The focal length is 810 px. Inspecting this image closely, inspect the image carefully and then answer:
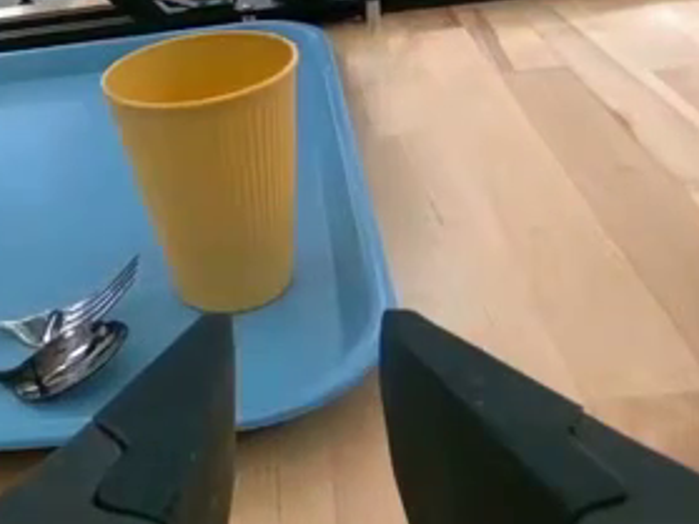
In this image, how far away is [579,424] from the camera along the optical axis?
3.01 inches

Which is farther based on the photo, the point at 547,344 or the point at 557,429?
the point at 547,344

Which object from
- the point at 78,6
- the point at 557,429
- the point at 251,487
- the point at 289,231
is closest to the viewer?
the point at 557,429

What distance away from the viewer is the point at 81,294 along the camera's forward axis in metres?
0.379

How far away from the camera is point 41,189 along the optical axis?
18.54 inches

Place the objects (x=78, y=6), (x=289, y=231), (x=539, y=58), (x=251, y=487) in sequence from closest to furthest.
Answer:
(x=251, y=487) → (x=289, y=231) → (x=539, y=58) → (x=78, y=6)

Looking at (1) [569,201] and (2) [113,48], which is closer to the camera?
(1) [569,201]

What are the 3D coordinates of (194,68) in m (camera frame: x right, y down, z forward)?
(-0.070, -0.086, 0.355)

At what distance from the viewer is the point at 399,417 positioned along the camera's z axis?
0.320 ft

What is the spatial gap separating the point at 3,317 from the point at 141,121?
0.431 feet

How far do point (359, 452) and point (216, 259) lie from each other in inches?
4.05

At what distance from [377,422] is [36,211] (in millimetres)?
252

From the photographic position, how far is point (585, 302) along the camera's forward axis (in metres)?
0.357

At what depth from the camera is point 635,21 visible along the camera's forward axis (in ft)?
2.107

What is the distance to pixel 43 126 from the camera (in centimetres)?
55.3

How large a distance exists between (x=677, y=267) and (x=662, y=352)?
6.0 cm

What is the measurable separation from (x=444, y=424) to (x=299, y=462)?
214mm

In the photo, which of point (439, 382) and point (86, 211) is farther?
point (86, 211)

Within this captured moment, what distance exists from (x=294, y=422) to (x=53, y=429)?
0.087m

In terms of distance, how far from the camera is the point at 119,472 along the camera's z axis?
2.47 inches

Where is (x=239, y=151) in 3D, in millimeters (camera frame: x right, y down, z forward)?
(-43, -43, 310)

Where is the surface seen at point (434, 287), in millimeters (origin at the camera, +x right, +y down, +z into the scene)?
(36, 11, 371)

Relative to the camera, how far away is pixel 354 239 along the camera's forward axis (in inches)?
14.84
